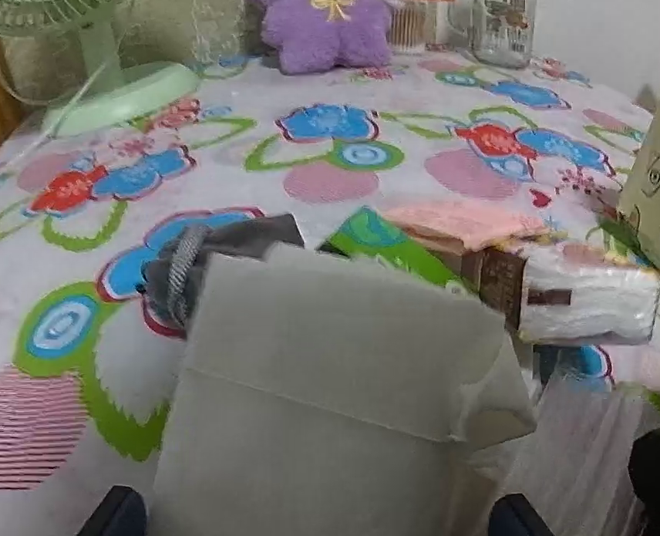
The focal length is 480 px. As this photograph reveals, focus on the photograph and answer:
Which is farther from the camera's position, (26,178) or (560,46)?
(560,46)

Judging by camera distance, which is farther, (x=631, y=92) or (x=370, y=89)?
(x=631, y=92)

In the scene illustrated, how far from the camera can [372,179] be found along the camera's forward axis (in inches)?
10.83

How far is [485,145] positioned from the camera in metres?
0.32

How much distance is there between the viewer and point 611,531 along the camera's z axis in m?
0.11

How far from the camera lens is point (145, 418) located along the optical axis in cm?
15.1

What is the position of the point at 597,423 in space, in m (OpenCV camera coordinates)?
(0.094, 0.050, 0.141)

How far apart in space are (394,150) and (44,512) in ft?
0.92

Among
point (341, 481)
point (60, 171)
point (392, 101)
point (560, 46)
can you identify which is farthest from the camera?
point (560, 46)

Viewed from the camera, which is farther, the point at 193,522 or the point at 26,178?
the point at 26,178

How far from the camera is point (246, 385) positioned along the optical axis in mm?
101

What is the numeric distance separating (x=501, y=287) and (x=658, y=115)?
145 mm

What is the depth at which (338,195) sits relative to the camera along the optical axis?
0.26 metres

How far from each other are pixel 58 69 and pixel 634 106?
696 mm

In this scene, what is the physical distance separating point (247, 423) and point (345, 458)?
2.3cm

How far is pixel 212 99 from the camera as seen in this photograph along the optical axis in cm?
42.1

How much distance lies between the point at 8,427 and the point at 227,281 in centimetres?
12.0

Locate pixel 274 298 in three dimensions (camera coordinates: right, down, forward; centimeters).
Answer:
(-1.3, 0.7, 10.6)

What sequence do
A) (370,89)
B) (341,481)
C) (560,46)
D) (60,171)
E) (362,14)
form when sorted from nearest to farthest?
1. (341,481)
2. (60,171)
3. (370,89)
4. (362,14)
5. (560,46)

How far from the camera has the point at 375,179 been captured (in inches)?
10.83

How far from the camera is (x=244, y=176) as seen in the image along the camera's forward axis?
0.932 feet

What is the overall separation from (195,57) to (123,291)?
0.46 metres

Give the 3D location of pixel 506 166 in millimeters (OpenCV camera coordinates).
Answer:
(114, -70, 292)
